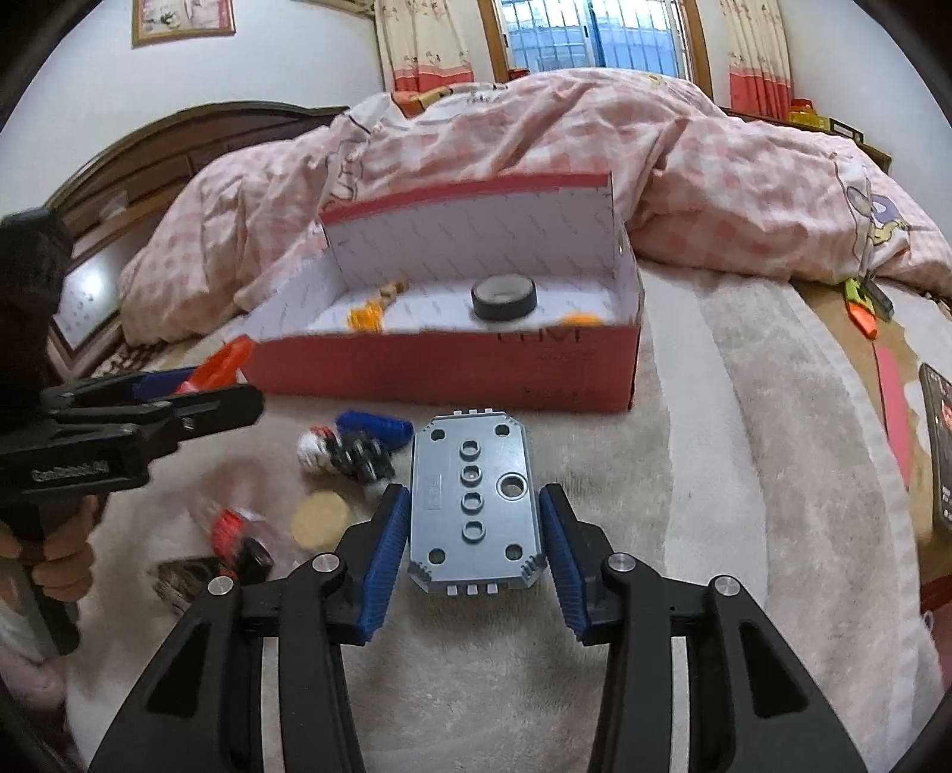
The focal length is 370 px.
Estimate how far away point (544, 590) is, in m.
0.12
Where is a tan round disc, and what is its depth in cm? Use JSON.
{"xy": [322, 516], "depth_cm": 15.1}
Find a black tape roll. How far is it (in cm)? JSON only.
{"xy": [500, 299], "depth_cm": 24.5}
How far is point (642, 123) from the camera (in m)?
0.24
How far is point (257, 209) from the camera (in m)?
0.34
